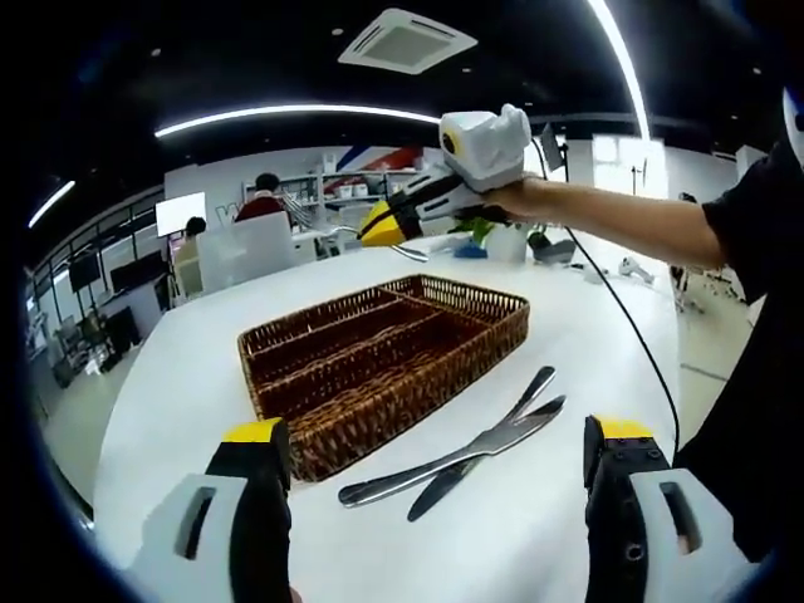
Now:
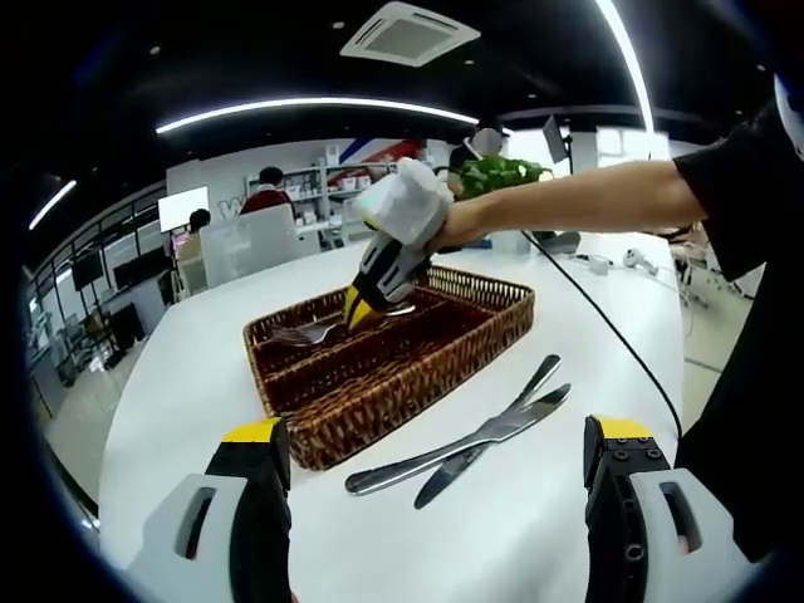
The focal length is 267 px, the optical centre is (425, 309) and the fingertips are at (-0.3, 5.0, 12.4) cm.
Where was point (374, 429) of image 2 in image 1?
[368, 441]
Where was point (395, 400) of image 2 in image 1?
[388, 412]
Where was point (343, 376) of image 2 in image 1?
[337, 387]
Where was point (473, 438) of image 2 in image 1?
[466, 451]
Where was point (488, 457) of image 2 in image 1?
[481, 470]
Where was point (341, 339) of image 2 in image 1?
[335, 350]
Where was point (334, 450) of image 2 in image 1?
[327, 462]
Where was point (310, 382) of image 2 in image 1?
[304, 393]
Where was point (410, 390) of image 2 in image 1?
[403, 402]
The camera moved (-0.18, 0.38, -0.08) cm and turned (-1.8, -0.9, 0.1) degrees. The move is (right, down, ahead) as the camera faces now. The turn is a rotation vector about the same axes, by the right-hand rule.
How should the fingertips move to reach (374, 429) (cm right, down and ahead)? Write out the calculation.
Match in image 1: (368, 441)
Lens distortion: small
Without the rotation = (368, 441) rotated by (1.8, 0.9, -0.1) degrees = (373, 430)
Disparity in x = 373 - 374 = -1 px, too small to triangulate
Estimated depth ≈ 20.3 cm
Right of the camera ≈ -4.2 cm
Down from the camera ≈ 9.9 cm
From the fingertips = (right, down, depth) - fingertips = (-4.2, 9.9, 20.3) - (-0.3, 5.0, 12.4) = (-3.9, 4.9, 7.9) cm
Would the fingertips close on that exact spot? no
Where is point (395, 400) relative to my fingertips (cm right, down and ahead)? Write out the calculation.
Match in image 1: (388, 412)
Lens distortion: small
Without the rotation = (388, 412) rotated by (1.8, 0.9, -0.1) degrees = (393, 402)
Disparity in x = 393 - 395 = -2 px, too small to triangulate
Estimated depth ≈ 21.0 cm
Right of the camera ≈ -2.5 cm
Down from the camera ≈ 7.4 cm
From the fingertips = (right, down, depth) - fingertips = (-2.5, 7.4, 21.0) - (-0.3, 5.0, 12.4) = (-2.2, 2.4, 8.6) cm
Would the fingertips close on that exact spot? no
